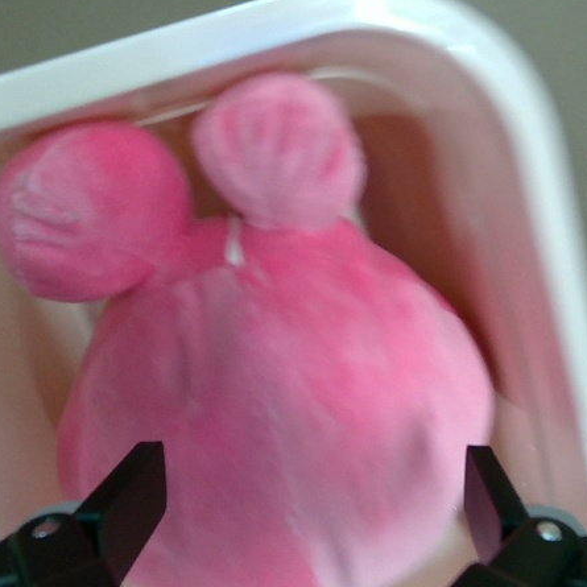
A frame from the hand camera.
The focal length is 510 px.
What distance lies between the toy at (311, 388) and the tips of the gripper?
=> 0.9 in
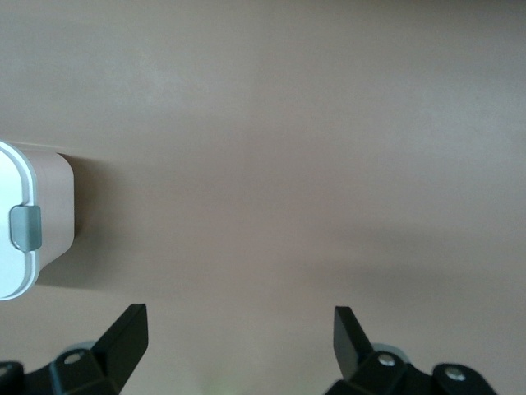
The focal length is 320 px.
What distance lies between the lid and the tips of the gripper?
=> 16.6 in
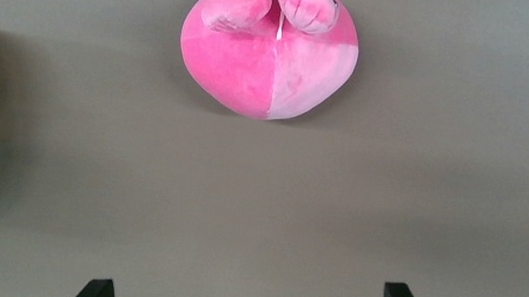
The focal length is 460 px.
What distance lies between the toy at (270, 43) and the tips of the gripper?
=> 11.1 in
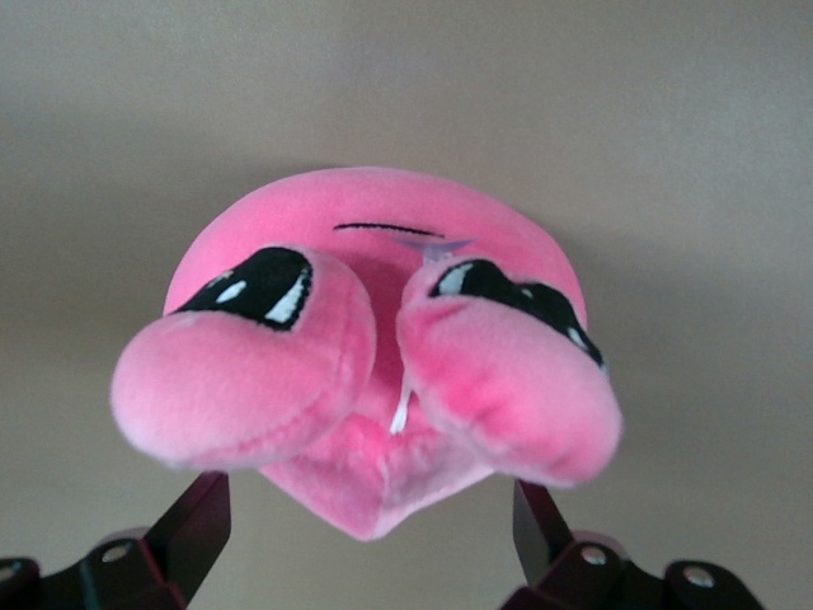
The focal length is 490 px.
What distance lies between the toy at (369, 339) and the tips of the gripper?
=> 2.9 in
